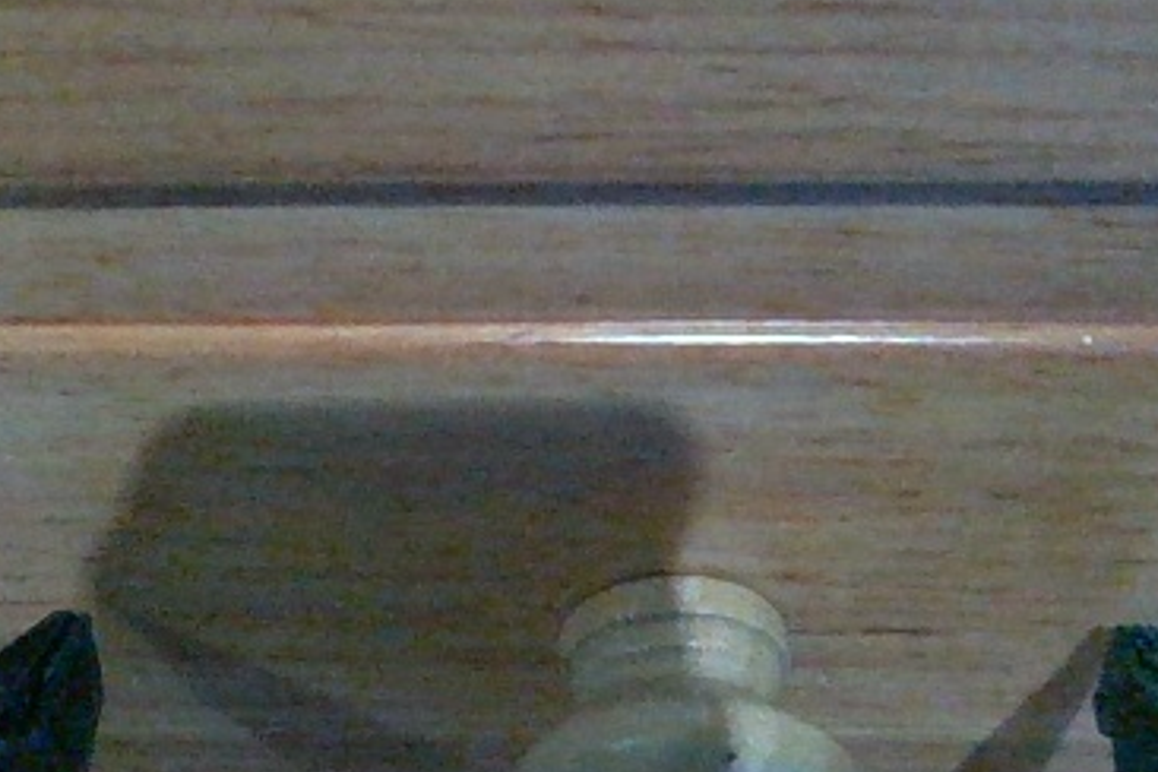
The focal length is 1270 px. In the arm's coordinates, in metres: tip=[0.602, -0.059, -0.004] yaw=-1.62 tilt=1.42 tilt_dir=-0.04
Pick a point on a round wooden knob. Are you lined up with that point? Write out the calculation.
Round wooden knob: pixel (684, 754)
Where the gripper would land, going straight down: (593, 669)
Error right in the image ≈ 0.005 m
Error up in the image ≈ -0.014 m
Image right, in the arm's axes = (cos(yaw), sin(yaw)) = (cos(-1.62), sin(-1.62)) = (-0.049, -0.999)
Image up, in the arm's axes = (-sin(yaw), cos(yaw)) = (0.999, -0.049)
Move = error right * image right + error up * image up = 0.005 * (-0.049, -0.999) + (-0.014) * (0.999, -0.049) = (-0.014, -0.004) m
Target = tip + move = (0.602, -0.059) + (-0.014, -0.004) = (0.588, -0.063) m
Length of the move = sqrt((-0.014)^2 + (-0.004)^2) = 0.015 m
Lined up (within 0.02 m)? 0.015 < 0.02, so yes
